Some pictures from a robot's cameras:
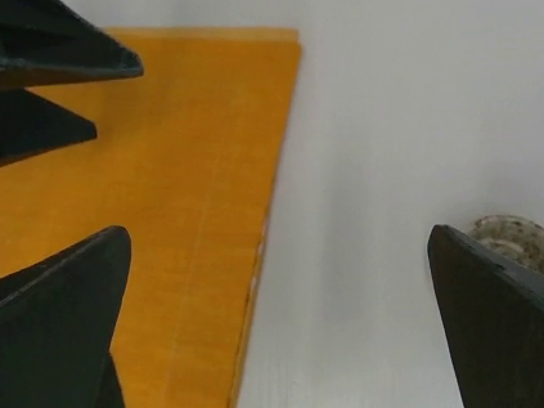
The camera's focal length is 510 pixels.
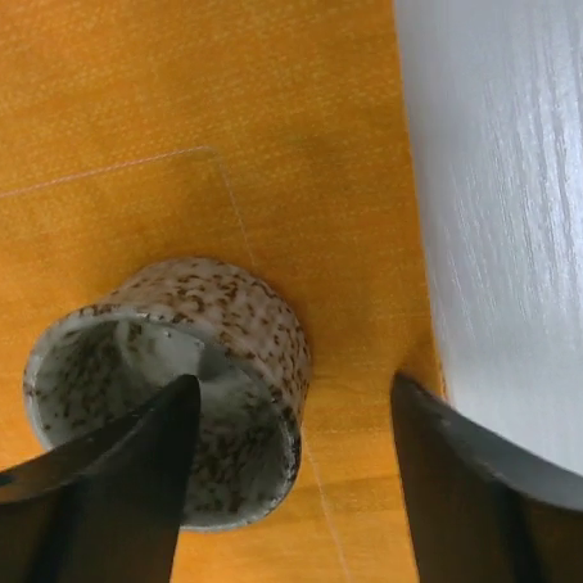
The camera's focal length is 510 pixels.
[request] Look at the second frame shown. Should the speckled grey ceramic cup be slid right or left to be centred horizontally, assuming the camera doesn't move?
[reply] right
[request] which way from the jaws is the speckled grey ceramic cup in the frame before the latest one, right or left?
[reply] right
